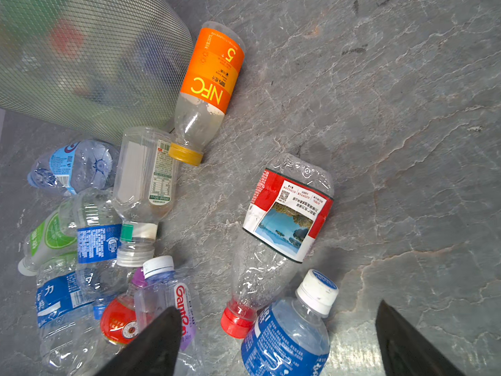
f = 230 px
> If the orange-sleeved NFC bottle seen at column 211, row 68 were slid to the white-capped blue-labelled bottle seen at column 284, row 348, which way would it move in the image, down or up? Format: JSON
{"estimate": "down"}
> The white-capped blue-labelled bottle seen at column 284, row 348 stays put; to reach it, must the orange-sleeved NFC bottle seen at column 211, row 68 move farther from the camera or closer to it? Format: JSON
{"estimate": "closer"}
> which way from the orange-sleeved NFC bottle seen at column 211, row 68 are the jaws in the image, right or left? Format: JSON
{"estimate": "right"}
> Does the red-and-white label sit farther than 5 cm from the gripper's aim axis? Format: JSON
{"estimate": false}
